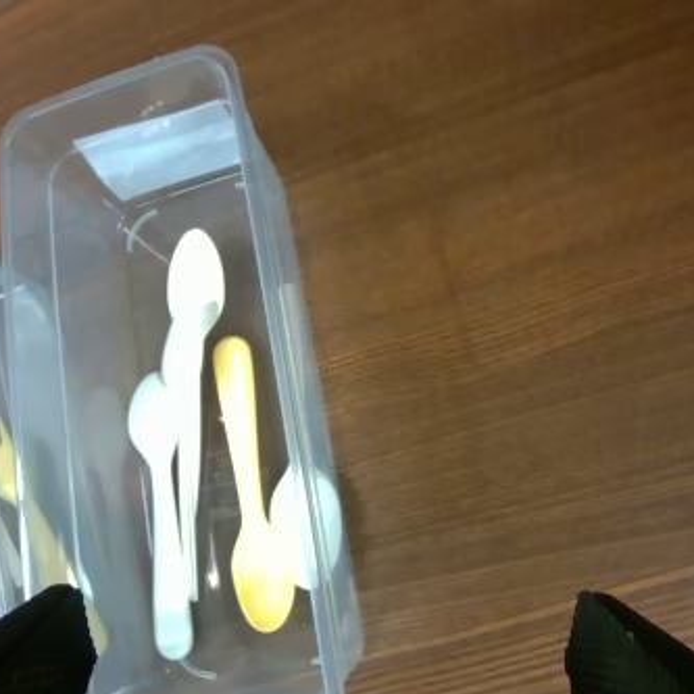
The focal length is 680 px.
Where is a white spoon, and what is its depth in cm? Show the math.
Location: (155, 424)
Edge pixels: (149, 376), (169, 659)
Size in pixels = √((169 − 149)² + (659 − 376)²) = 284 px
Physical size ≈ 15.8 cm
Distance = focal length × physical size ÷ size in pixels = 680 × 15.8 ÷ 284 = 37.8 cm
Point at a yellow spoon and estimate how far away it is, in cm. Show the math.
Location: (265, 592)
Edge pixels: (219, 341), (271, 631)
Size in pixels = √((271 − 219)² + (631 − 341)²) = 295 px
Physical size ≈ 15.9 cm
Distance = focal length × physical size ÷ size in pixels = 680 × 15.9 ÷ 295 = 36.7 cm
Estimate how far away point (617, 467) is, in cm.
33.3
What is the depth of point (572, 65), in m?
0.386
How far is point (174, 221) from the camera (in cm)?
42.9
